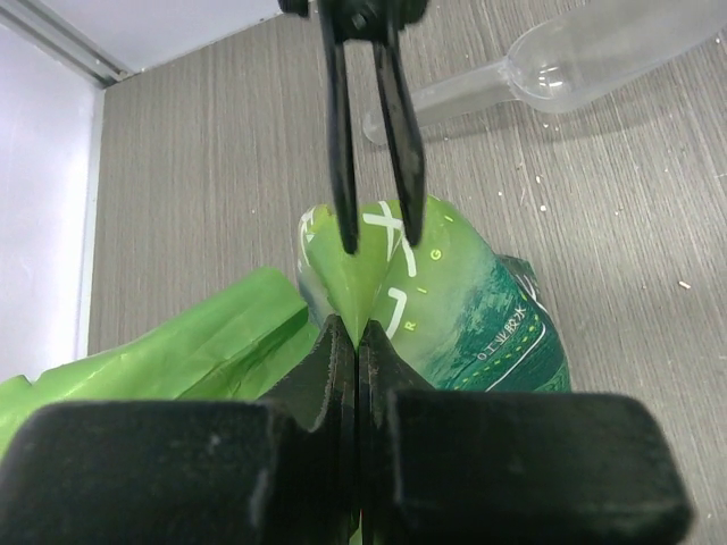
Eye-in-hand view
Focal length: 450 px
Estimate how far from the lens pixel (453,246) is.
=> ~16.2 centimetres
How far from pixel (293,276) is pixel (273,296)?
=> ~20.5 centimetres
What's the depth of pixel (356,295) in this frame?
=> ~13.4 centimetres
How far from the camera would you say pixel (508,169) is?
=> ~31.6 centimetres
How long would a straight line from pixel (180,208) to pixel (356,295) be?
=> ~34.1 centimetres
